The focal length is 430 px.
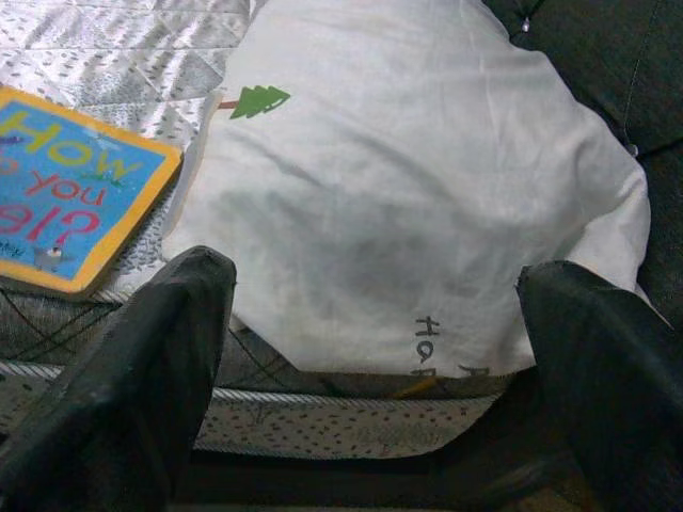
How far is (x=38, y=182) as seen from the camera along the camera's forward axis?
0.331 meters

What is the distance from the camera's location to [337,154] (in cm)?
28.3

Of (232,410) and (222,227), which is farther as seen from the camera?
(232,410)

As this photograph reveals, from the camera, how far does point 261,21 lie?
0.415 m

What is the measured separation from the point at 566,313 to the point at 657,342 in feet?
0.062

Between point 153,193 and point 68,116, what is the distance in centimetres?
11.8

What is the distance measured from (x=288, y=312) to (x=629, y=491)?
0.780ft

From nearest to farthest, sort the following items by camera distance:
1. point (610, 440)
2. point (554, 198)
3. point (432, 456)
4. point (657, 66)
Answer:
point (610, 440) < point (554, 198) < point (657, 66) < point (432, 456)

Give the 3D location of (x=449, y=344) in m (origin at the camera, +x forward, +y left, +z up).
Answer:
(0.319, -0.079, -0.069)

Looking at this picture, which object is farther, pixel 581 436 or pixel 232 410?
pixel 232 410

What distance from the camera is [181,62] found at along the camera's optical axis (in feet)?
1.761

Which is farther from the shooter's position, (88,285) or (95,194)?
(95,194)

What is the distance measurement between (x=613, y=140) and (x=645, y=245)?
0.076 m

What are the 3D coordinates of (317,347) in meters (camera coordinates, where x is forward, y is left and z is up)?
(0.296, 0.017, -0.066)

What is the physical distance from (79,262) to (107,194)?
0.247ft

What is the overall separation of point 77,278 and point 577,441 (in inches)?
11.90

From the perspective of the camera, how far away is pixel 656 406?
0.060m

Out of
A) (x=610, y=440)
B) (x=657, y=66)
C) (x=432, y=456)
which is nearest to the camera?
(x=610, y=440)

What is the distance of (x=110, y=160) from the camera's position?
0.375 meters

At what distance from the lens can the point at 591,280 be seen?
0.268 ft

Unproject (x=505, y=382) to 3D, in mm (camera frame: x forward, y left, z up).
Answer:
(371, -140, -113)

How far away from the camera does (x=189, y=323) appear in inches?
2.83

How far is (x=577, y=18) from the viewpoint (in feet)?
1.384
